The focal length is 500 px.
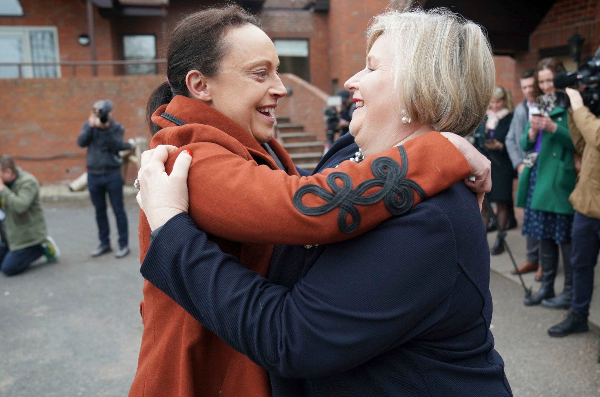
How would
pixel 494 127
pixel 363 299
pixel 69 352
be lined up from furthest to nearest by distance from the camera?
pixel 494 127 → pixel 69 352 → pixel 363 299

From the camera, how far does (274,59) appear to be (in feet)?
5.17

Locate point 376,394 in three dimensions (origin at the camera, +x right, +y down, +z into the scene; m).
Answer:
(0.18, 0.46, 1.19)

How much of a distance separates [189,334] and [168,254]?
26 cm

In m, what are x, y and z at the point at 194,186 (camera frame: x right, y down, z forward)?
(-0.24, -0.03, 1.14)

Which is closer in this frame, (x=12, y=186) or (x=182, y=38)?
(x=182, y=38)

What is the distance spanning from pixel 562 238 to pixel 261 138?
3.98 meters

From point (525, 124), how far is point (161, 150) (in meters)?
5.10

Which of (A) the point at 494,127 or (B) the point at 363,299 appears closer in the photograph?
(B) the point at 363,299

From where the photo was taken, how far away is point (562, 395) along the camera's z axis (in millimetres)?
3340

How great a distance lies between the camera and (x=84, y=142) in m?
7.15

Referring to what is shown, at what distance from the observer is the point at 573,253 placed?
3914 mm

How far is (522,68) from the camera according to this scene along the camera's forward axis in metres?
6.86

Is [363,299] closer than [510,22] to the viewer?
Yes

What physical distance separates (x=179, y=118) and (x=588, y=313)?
400 cm

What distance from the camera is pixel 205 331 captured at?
128 centimetres

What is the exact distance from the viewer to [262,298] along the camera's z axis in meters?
1.10

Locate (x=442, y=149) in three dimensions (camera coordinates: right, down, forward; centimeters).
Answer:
(32, -11, 109)

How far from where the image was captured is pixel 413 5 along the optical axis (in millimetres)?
5896

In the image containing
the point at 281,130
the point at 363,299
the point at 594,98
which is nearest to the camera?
the point at 363,299

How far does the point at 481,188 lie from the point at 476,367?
449 millimetres

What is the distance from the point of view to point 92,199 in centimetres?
731

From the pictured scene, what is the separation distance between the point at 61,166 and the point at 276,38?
8798 millimetres
